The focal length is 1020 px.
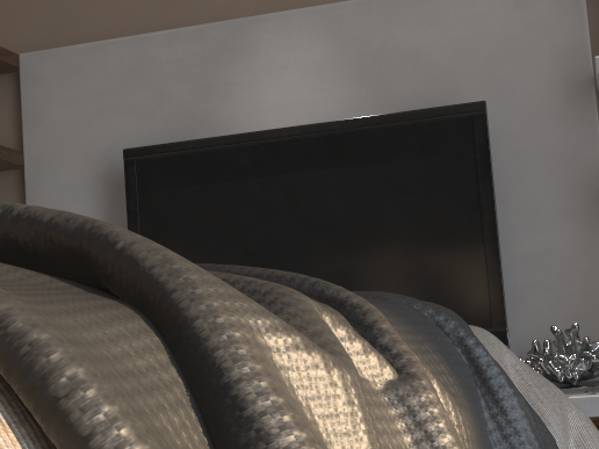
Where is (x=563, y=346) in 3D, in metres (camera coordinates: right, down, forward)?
(0.69, 0.32, 2.64)

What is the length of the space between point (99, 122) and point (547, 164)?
142 centimetres

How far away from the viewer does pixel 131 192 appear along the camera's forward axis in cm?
309

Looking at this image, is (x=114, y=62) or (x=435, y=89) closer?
(x=435, y=89)

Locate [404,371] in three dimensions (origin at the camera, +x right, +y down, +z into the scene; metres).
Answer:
(0.06, 0.09, 0.60)

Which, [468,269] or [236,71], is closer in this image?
[468,269]

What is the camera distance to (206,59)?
322 centimetres

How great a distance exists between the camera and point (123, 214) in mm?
3252

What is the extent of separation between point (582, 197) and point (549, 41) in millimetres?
464

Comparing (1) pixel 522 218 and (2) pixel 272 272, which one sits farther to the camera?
(1) pixel 522 218

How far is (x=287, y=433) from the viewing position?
414 millimetres

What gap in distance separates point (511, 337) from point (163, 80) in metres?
1.34

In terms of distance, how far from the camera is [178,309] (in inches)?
17.5

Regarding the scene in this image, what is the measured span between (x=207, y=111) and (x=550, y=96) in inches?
41.4

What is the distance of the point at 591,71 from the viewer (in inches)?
113

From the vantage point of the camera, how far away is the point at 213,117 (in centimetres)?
319

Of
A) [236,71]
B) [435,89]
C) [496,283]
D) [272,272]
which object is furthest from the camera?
[236,71]

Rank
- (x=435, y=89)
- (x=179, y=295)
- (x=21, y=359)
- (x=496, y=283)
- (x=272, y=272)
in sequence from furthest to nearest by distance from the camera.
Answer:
(x=435, y=89) → (x=496, y=283) → (x=272, y=272) → (x=179, y=295) → (x=21, y=359)

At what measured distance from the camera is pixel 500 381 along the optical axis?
2.47ft

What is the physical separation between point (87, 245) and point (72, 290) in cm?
3

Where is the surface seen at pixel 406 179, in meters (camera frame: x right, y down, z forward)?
(0.30, -0.13, 2.85)

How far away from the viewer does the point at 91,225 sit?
0.48 m

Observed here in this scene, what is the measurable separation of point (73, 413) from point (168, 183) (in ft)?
8.97
